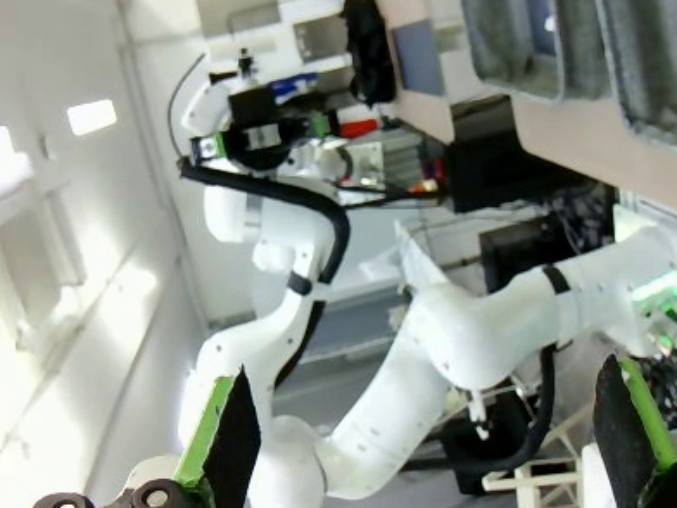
**Question:** How far is the point at (54, 194) from me, looking through this camera (m)?
**Answer:** 3.35 m.

**Question:** In this picture, how far from the camera is the point at (394, 261) (m)?
**Answer:** 2.97 m.

**Question:** Which one is less deep in the scene, the point at (4, 422) or the point at (87, 419)?
**Answer:** The point at (4, 422).

**Question:** Please tell me the depth of the point at (44, 379) as seen from the camera. Measure in m.
**Answer:** 2.67 m.

**Question:** What's the distance from my viewpoint to the point at (54, 154) (m)?
**Answer:** 3.45 m.

**Question:** Using depth, how far is the point at (4, 422) from the point at (54, 194) (m)?
**Answer:** 1.54 m.

**Question:** Range to the point at (139, 285) (m)?
**Answer:** 4.40 m.

**Question:** What distance separates the point at (394, 261) from the point at (54, 154) (m)?
**Answer:** 2.08 m.

